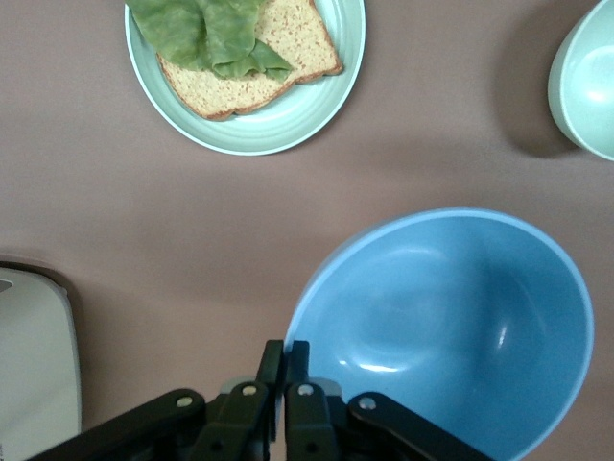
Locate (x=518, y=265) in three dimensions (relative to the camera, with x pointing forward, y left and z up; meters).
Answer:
(0.171, -0.097, -0.014)

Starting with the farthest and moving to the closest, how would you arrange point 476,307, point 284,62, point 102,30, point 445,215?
point 102,30
point 284,62
point 476,307
point 445,215

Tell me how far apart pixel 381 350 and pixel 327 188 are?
0.630ft

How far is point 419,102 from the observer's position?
13.35 inches

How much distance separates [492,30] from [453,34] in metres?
0.034

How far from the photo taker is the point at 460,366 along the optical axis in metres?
0.204

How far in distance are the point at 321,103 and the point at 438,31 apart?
119 millimetres

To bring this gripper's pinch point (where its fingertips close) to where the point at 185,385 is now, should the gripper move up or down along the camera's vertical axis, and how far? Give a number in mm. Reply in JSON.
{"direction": "down", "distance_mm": 116}

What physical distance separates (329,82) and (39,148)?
0.291 meters

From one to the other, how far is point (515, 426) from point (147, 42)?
14.84 inches

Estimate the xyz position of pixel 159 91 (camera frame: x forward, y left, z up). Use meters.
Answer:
(0.327, 0.133, 0.126)

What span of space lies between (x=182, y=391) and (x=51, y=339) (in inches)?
13.32

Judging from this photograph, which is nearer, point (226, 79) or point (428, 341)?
point (428, 341)

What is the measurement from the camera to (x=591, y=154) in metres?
0.346

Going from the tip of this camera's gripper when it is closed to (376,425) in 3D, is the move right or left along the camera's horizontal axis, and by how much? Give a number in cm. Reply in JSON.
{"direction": "right", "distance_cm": 2.8}

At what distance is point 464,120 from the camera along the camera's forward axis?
34.2cm

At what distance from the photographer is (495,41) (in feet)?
1.058

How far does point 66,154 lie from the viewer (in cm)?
36.5

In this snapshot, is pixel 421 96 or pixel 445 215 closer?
pixel 445 215

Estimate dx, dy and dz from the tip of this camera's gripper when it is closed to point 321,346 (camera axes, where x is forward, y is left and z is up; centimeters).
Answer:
(3.2, -1.7, 0.3)

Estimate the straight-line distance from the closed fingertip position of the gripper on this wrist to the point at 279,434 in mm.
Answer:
260

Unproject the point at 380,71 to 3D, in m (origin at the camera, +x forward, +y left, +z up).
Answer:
(0.333, -0.063, 0.147)

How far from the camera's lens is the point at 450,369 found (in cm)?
20.5

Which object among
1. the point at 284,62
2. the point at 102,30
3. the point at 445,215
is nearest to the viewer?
the point at 445,215

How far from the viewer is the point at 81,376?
439 millimetres

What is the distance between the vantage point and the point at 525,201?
0.360 m

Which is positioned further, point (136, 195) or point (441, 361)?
point (136, 195)
